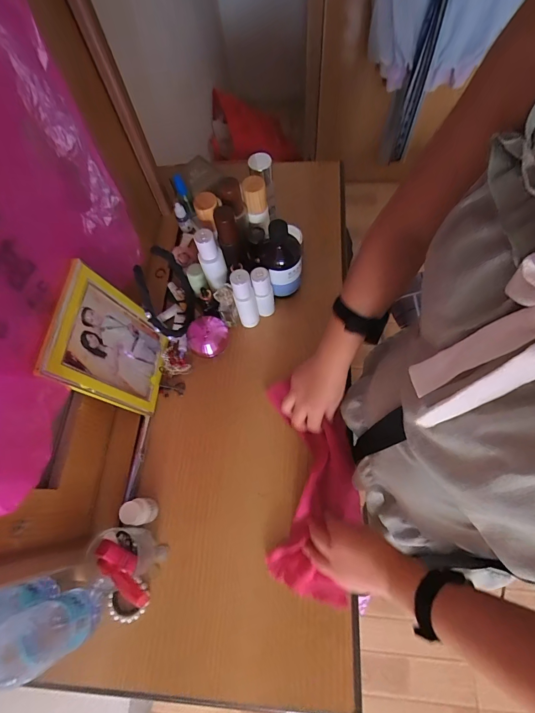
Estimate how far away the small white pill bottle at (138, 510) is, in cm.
53.6
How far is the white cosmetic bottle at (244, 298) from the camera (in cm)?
61.3
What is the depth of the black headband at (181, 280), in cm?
61.3
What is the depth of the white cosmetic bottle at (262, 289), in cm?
62.8
